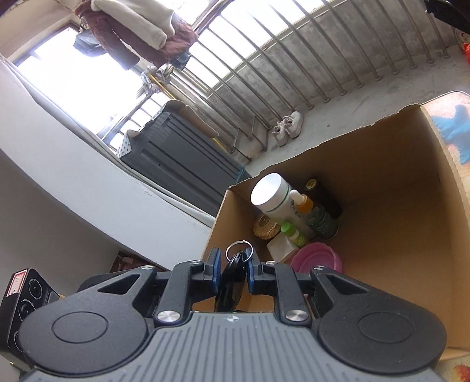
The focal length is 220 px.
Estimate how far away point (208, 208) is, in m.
1.188
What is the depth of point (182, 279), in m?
0.079
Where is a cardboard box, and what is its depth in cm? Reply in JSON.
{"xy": [402, 239], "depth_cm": 19.1}
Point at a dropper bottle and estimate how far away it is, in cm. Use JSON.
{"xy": [315, 215], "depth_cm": 25.1}
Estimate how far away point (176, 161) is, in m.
1.108
